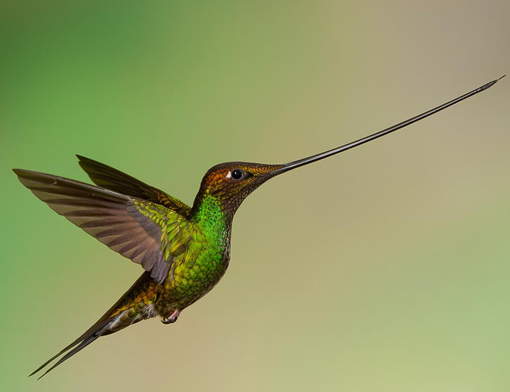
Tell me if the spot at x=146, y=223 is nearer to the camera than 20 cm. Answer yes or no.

No.

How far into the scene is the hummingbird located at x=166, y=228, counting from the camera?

37.5 cm.

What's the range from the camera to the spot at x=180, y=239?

37.6 cm.

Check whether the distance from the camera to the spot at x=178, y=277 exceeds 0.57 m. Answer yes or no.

No.

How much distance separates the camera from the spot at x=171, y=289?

37.5 cm.

